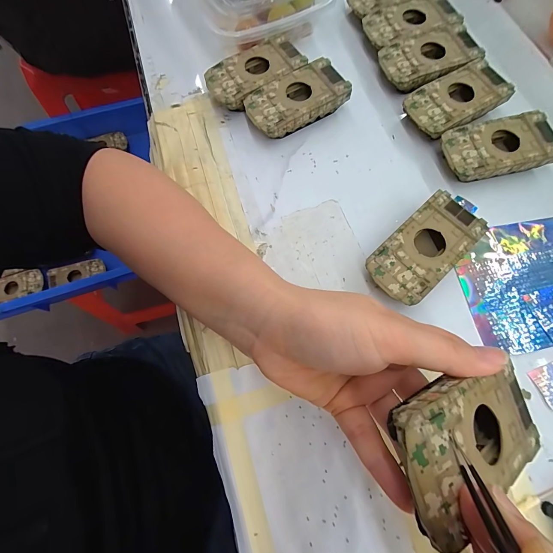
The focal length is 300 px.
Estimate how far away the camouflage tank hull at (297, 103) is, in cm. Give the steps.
Edge pixels: (251, 123), (342, 77)
Actual size ≈ 10.0 cm
Size in pixels = √((342 - 251)² + (123 - 77)²) = 102 px
Distance from the camera = focal length · actual size / size in pixels = 300 · 10.0 / 102 = 29.4 cm
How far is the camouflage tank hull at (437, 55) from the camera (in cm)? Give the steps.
Edge pixels: (384, 75), (470, 35)
Actual size ≈ 9.7 cm
Size in pixels = √((470 - 384)² + (75 - 35)²) = 95 px
Distance from the camera = focal length · actual size / size in pixels = 300 · 9.7 / 95 = 30.6 cm
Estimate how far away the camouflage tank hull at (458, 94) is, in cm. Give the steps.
Edge pixels: (413, 121), (502, 77)
Actual size ≈ 9.7 cm
Size in pixels = √((502 - 413)² + (121 - 77)²) = 99 px
Distance from the camera = focal length · actual size / size in pixels = 300 · 9.7 / 99 = 29.4 cm
